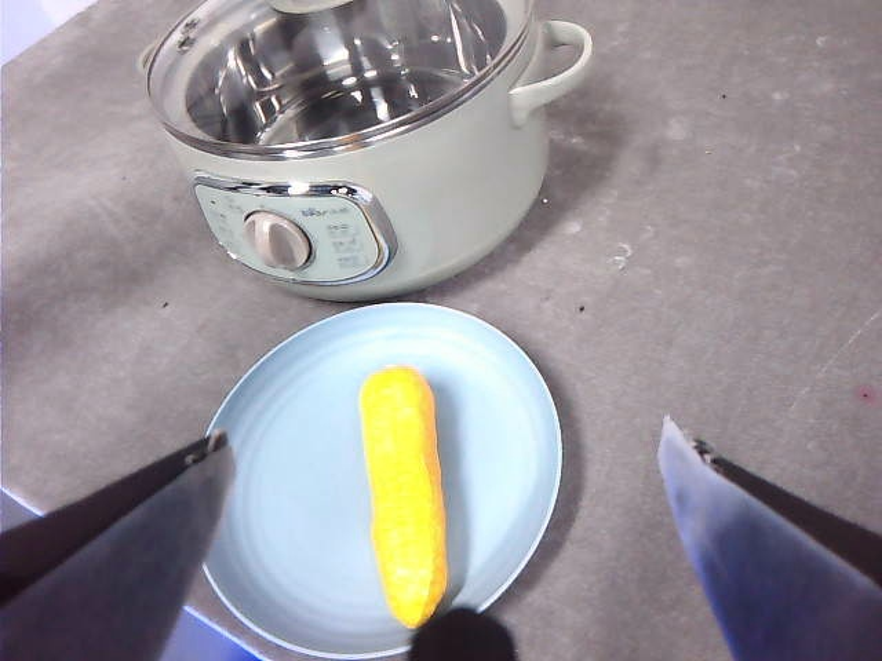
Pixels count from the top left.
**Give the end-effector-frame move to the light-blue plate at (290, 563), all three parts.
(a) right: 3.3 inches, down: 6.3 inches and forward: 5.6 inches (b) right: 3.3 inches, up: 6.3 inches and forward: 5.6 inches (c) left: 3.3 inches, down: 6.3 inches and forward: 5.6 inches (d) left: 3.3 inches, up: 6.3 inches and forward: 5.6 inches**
c

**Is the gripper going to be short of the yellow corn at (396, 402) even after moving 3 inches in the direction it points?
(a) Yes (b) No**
a

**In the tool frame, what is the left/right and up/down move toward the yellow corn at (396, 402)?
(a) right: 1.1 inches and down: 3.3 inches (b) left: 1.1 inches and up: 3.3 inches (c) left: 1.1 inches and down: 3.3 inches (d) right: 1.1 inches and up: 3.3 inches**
c

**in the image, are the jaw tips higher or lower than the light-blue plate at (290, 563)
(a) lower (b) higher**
b

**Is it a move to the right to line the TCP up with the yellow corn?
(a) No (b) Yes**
a

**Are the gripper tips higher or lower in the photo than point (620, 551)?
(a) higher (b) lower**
a

